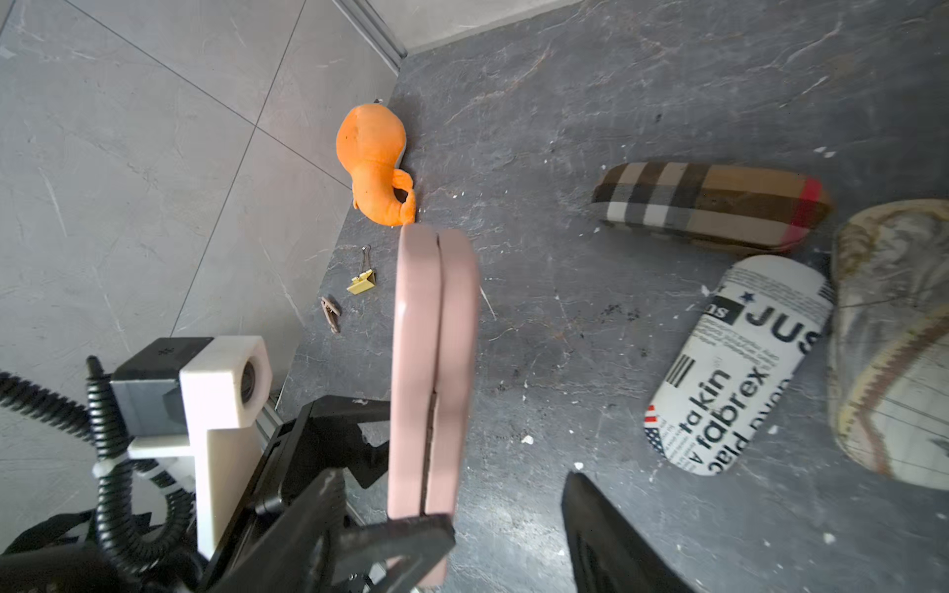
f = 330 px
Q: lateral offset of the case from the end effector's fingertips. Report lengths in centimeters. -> left: 0.9
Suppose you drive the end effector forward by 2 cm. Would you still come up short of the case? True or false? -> true
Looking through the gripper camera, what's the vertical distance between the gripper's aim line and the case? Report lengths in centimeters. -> up: 1.8
